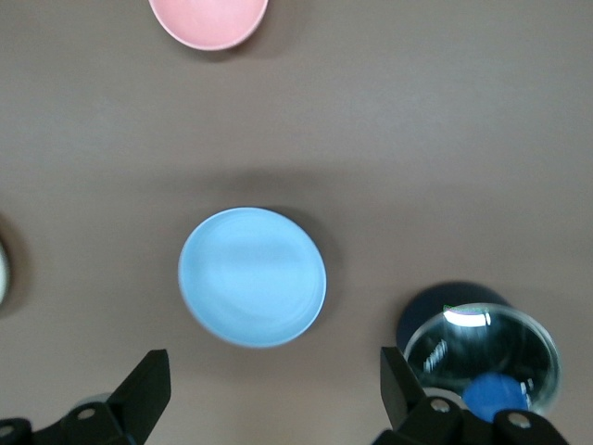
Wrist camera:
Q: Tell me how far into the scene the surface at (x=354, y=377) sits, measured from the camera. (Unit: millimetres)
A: 510 mm
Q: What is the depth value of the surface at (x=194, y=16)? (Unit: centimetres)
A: 42.2 cm
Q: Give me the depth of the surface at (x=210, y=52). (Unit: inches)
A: 17.3 in
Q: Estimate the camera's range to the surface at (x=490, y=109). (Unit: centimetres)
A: 41.5 cm
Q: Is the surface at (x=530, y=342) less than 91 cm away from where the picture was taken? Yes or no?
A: Yes
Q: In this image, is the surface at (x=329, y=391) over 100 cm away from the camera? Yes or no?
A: No
